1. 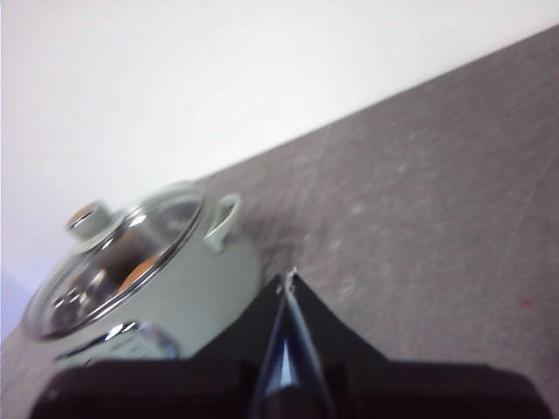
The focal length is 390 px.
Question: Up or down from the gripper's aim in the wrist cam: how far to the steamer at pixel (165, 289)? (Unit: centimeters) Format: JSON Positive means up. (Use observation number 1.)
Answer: {"up_cm": -12.9}

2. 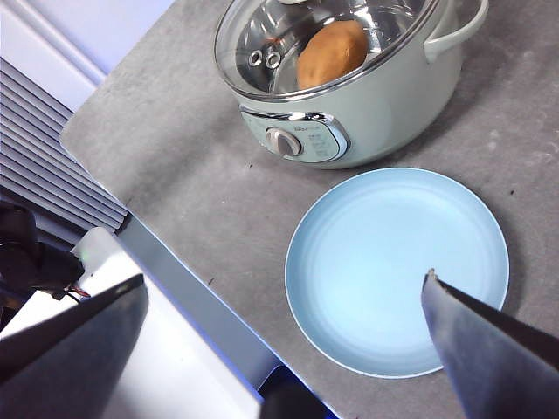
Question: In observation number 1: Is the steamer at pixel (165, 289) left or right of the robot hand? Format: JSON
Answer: {"estimate": "left"}

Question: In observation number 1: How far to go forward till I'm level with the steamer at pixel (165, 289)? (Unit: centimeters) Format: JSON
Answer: {"estimate_cm": 19.7}

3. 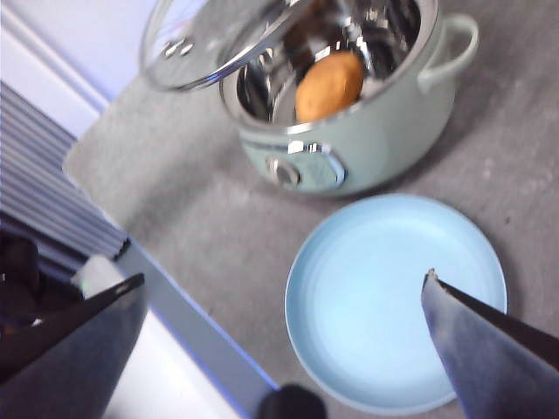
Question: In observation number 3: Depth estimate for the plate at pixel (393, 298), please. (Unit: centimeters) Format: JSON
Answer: {"estimate_cm": 37.7}

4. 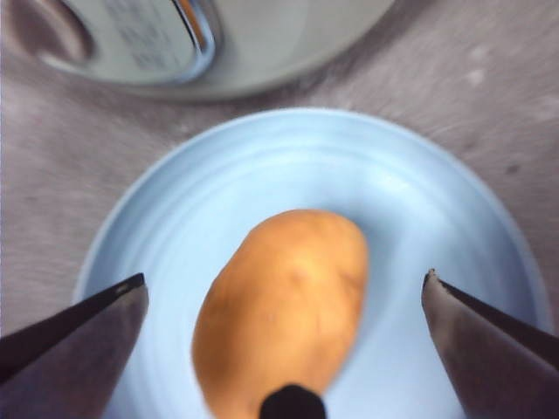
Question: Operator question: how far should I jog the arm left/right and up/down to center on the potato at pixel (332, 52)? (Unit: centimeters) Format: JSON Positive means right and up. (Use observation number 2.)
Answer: {"right_cm": 4.7, "up_cm": 7.5}

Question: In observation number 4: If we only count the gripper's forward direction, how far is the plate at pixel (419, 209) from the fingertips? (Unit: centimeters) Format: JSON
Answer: {"estimate_cm": 6.6}

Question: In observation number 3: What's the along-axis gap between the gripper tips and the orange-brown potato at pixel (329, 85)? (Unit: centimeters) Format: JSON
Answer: {"estimate_cm": 31.9}

